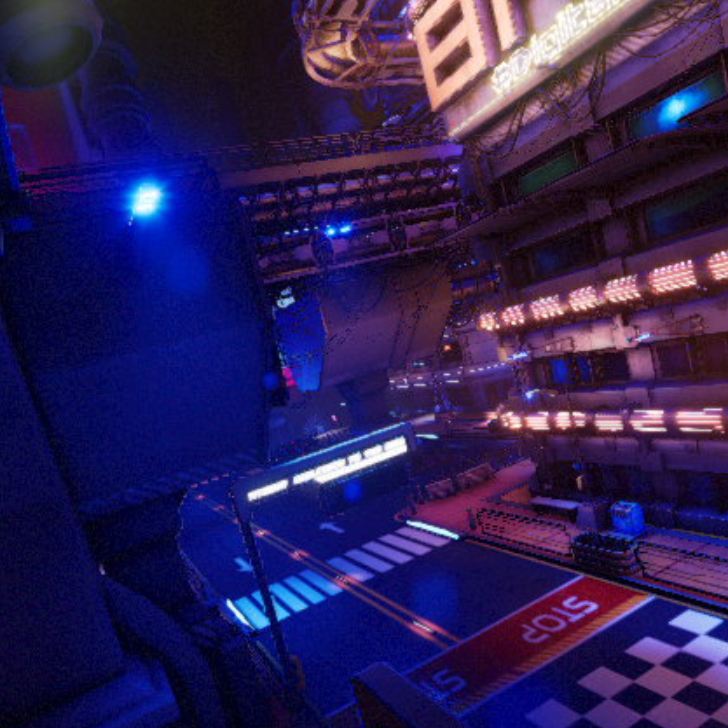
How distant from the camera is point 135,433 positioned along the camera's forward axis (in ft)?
39.6

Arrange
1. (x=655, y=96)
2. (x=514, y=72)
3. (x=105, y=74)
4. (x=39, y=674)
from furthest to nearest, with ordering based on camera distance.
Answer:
(x=105, y=74)
(x=514, y=72)
(x=655, y=96)
(x=39, y=674)

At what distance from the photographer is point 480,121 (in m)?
23.8

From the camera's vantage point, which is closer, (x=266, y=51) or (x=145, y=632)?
(x=145, y=632)

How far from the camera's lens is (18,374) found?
27.7 feet

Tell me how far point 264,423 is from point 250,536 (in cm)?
292

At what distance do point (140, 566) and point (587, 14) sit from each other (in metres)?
21.0

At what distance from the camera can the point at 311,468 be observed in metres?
14.0

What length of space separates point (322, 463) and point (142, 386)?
16.4ft

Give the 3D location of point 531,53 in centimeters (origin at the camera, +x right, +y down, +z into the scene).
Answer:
(552, -1042, 2126)

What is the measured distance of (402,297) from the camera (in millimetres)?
35268

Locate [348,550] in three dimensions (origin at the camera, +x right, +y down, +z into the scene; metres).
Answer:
(-0.90, 9.54, 27.35)

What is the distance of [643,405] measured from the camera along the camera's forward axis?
21.5 m

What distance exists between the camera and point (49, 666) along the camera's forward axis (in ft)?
31.6

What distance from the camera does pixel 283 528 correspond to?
3382 cm

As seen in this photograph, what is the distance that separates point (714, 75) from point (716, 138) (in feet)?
7.12

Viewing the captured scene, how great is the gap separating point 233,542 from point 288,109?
2244 inches

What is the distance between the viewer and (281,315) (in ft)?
132

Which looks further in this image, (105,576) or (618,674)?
(618,674)

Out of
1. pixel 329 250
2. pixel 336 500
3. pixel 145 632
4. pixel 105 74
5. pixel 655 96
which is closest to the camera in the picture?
pixel 145 632

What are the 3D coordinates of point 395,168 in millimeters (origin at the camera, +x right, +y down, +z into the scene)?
(1493, -10714, 33294)

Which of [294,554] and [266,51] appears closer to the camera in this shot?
[294,554]

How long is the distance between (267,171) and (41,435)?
21735 mm
